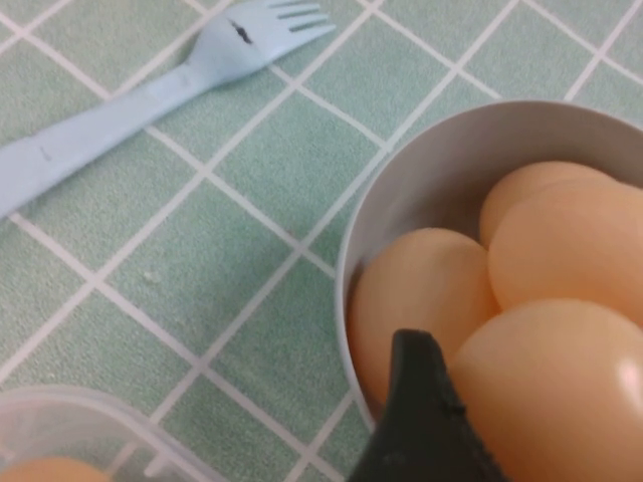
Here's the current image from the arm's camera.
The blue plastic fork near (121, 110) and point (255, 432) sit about 11.2 centimeters from each other.
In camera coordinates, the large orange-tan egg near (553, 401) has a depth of 10.3 centimeters.
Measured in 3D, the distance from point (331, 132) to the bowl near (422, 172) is 4.8 centimeters.
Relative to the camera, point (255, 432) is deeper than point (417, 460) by 10.7 centimeters.
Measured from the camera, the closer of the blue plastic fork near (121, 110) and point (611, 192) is point (611, 192).
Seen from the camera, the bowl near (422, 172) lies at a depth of 18.1 centimeters.
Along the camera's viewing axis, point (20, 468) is 14.2 centimeters out.
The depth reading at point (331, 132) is 21.7 centimeters.
